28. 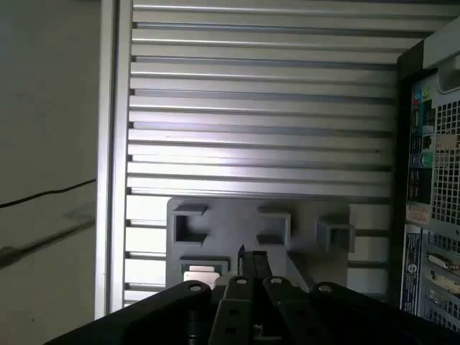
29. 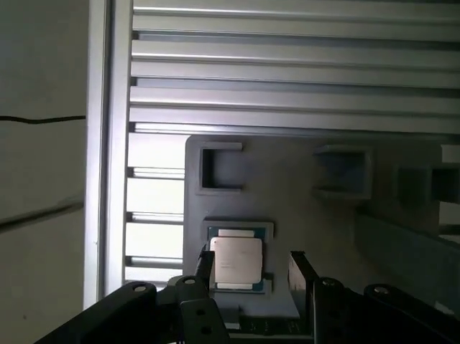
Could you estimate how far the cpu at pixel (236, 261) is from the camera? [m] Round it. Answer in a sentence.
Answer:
The distance between the lens and the cpu at pixel (236, 261) is 0.23m.
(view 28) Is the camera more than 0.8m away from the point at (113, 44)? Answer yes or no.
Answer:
no
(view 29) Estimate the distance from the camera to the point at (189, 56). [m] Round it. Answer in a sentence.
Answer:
The range from the camera to the point at (189, 56) is 0.24m.
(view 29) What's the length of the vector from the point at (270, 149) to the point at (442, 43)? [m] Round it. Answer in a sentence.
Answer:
The straight-line distance between the point at (270, 149) and the point at (442, 43) is 0.17m.
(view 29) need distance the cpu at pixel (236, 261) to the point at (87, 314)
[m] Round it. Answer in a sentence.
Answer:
The direct distance between the cpu at pixel (236, 261) and the point at (87, 314) works out to 0.15m.
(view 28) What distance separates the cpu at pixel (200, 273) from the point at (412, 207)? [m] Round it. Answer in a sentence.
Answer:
The Euclidean distance from the cpu at pixel (200, 273) to the point at (412, 207) measures 0.25m.
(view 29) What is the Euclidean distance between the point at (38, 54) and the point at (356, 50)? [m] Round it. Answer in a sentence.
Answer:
From the point at (38, 54) to the point at (356, 50) it is 1.25m.
